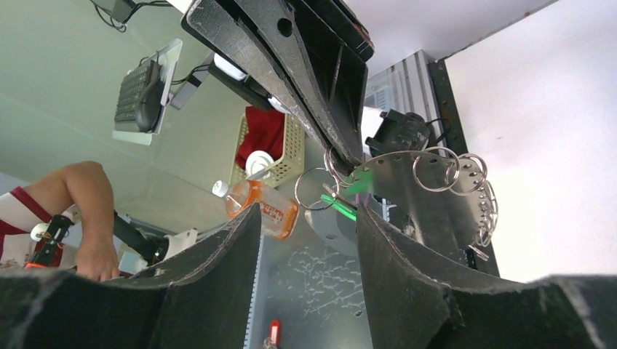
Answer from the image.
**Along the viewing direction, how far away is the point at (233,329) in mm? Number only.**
95

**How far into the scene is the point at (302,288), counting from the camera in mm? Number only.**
627

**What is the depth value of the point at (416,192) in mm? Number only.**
155

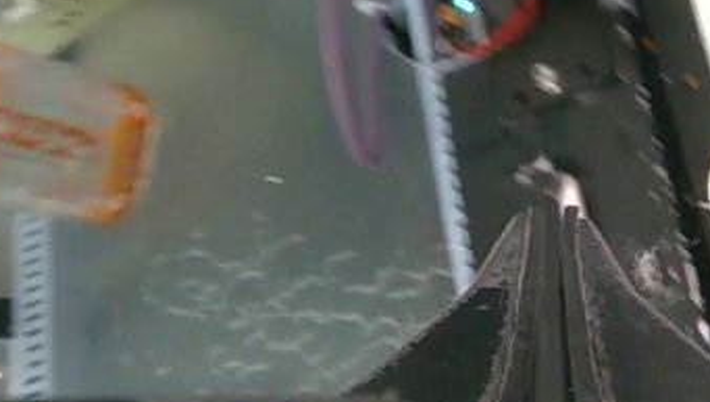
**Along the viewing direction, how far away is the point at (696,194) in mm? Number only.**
418

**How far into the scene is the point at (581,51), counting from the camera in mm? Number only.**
460

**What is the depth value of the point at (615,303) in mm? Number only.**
101

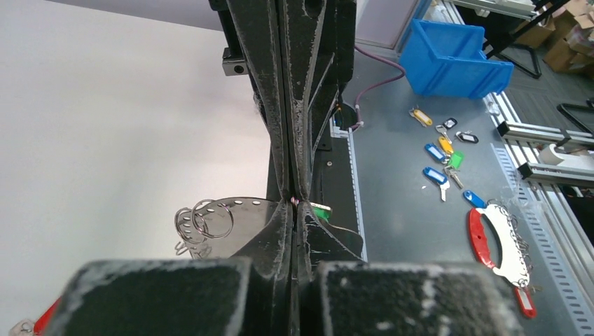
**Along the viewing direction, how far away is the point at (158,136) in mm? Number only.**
531

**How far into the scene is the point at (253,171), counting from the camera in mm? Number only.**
527

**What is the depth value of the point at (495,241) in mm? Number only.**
533

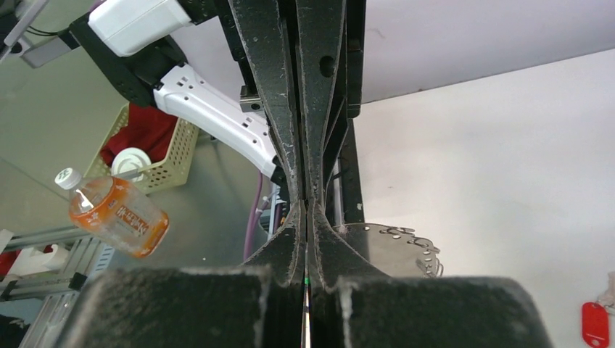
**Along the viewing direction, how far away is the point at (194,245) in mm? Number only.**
570

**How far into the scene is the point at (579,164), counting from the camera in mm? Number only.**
460

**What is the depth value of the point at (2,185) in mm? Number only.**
1341

